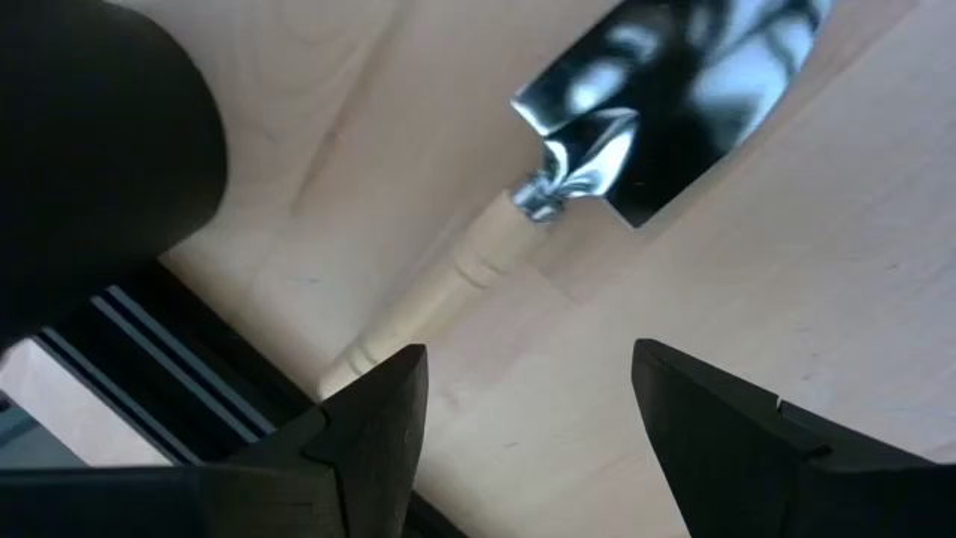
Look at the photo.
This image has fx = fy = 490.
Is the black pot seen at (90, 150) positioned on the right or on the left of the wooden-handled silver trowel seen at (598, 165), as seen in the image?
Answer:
left
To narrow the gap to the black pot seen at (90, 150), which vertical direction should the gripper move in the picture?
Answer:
up
